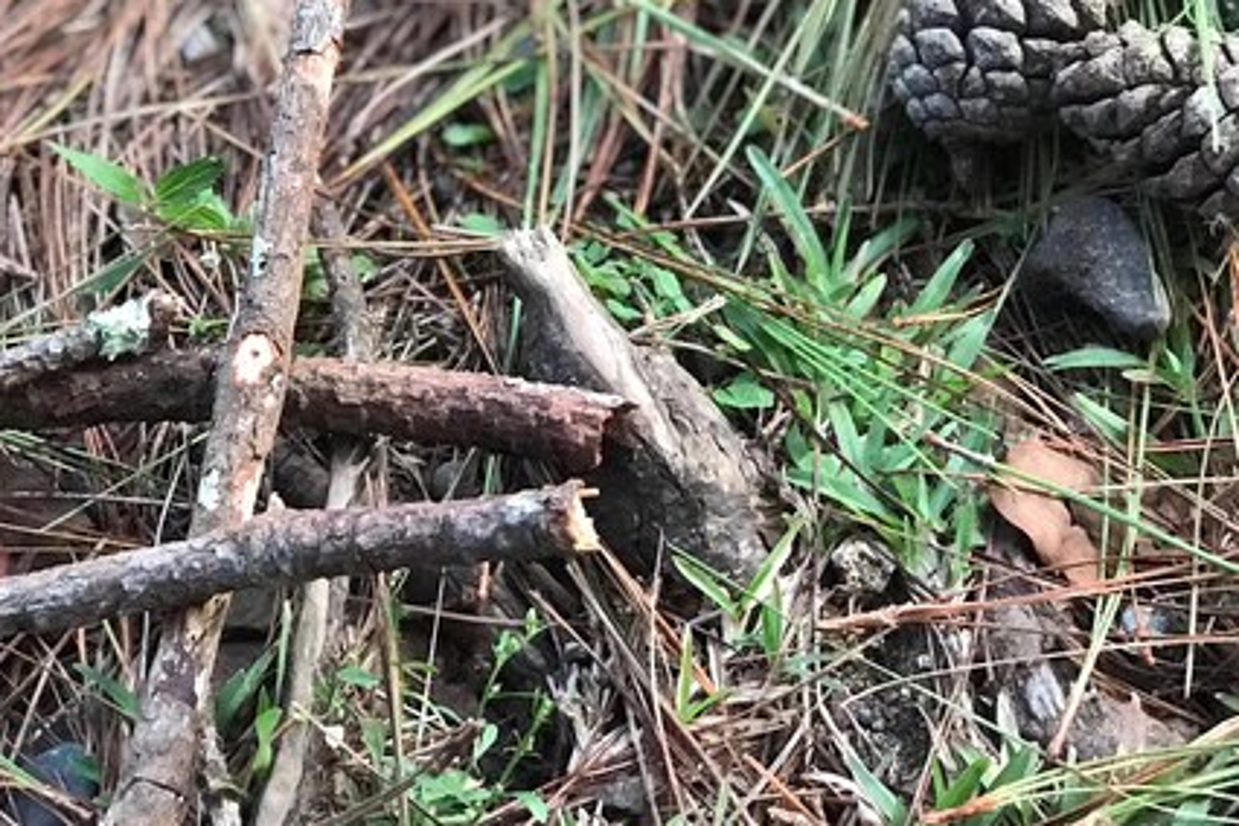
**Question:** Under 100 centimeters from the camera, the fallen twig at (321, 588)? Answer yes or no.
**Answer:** yes

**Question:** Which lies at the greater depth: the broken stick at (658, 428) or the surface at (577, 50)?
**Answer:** the surface at (577, 50)

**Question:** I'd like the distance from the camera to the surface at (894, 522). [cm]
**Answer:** 46.6 centimeters

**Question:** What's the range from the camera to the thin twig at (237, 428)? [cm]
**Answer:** 44.8 centimeters

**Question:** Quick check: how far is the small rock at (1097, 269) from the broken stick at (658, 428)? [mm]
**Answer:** 101 millimeters

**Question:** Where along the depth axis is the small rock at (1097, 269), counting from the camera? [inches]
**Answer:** 19.0 inches

